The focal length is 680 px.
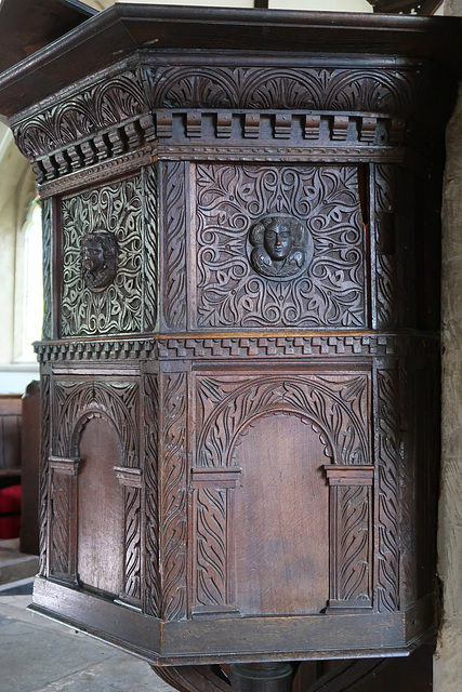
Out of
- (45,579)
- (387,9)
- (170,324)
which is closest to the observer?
(170,324)

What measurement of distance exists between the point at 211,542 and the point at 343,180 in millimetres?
939

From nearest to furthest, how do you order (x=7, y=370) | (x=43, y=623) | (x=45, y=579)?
(x=45, y=579)
(x=43, y=623)
(x=7, y=370)

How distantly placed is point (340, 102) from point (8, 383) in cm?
732

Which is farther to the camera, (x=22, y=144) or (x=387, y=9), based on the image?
(x=387, y=9)

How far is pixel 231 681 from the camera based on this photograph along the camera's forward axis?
6.34 ft

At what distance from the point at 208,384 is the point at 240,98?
2.24 ft

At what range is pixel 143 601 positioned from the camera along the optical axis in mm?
1636

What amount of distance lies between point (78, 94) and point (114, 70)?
161 millimetres

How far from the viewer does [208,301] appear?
5.39ft

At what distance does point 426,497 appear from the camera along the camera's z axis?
1.73 metres

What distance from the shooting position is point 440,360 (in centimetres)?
182

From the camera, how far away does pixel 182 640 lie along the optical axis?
1.58 m

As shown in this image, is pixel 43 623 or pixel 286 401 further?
pixel 43 623

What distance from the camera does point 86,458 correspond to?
1.86 metres

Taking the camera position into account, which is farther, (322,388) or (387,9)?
(387,9)

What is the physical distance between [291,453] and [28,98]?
1.19 meters

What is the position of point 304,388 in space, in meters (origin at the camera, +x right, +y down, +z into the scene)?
(0.18, 0.10, 1.64)

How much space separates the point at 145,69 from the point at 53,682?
2.89 metres

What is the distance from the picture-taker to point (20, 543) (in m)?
5.27

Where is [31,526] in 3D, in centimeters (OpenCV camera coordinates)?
(-149, 135, 509)

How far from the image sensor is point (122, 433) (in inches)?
67.9

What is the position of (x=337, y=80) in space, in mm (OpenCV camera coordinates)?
(250, -625, 1599)
